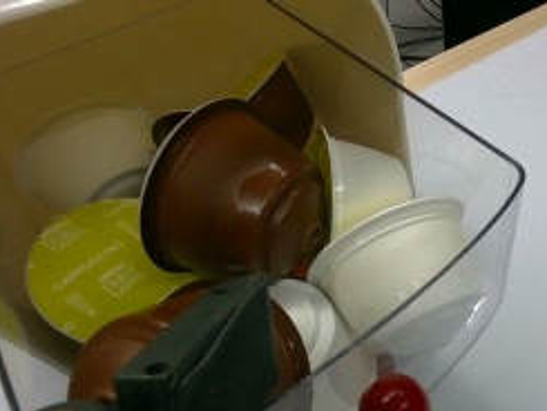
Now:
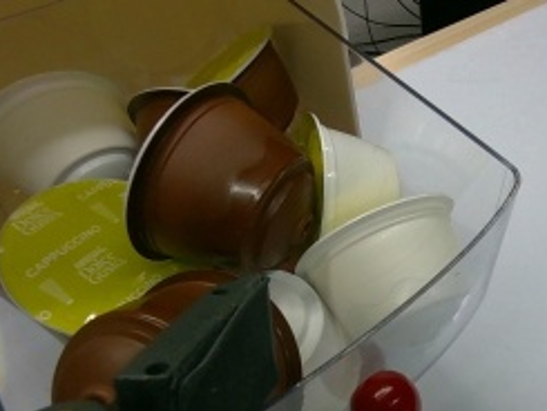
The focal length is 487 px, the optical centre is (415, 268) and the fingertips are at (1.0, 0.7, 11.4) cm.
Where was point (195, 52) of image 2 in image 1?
[218, 77]
